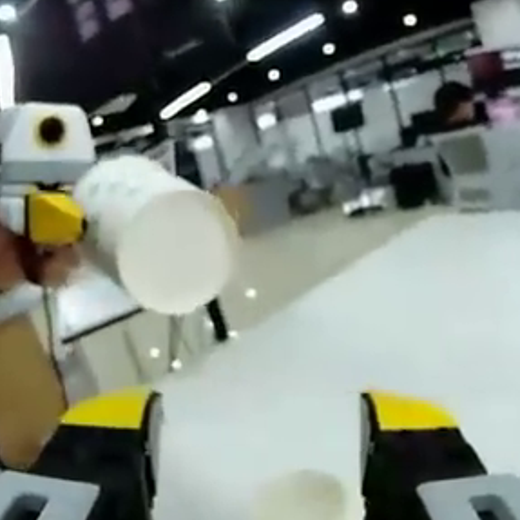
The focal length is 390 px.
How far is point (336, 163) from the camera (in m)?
5.51
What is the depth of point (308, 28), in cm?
427.6
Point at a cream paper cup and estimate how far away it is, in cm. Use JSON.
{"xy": [160, 236], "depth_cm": 14.6}
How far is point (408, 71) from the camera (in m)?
4.93
